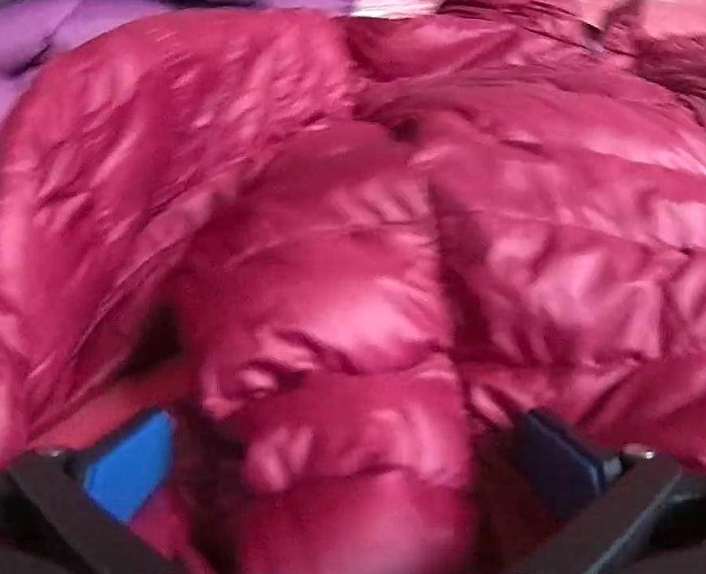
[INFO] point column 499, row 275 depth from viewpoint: 16 cm
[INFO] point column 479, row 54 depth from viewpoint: 35 cm
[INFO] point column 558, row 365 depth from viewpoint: 15 cm
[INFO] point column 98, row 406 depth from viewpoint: 19 cm
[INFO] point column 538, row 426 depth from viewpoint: 13 cm
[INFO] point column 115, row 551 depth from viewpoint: 7 cm
